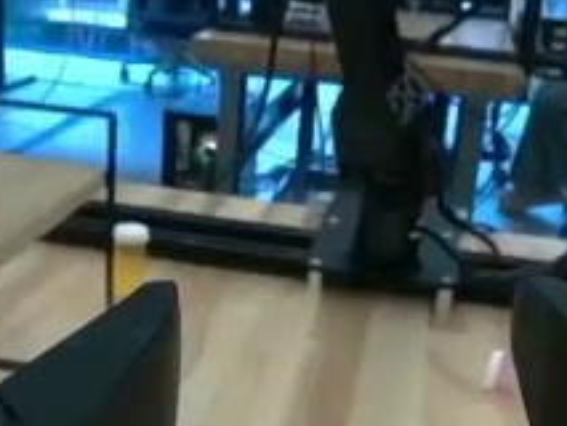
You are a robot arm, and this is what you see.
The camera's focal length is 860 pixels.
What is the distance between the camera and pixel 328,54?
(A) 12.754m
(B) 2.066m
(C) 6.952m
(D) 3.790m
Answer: (B) 2.066m
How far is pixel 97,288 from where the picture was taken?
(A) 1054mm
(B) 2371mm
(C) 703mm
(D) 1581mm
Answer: (C) 703mm
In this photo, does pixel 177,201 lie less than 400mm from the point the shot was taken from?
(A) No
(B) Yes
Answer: (A) No
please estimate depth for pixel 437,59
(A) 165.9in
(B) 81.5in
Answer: (B) 81.5in
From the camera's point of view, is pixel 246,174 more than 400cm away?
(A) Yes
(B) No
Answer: (B) No
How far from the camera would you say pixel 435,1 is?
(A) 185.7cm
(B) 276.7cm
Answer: (B) 276.7cm
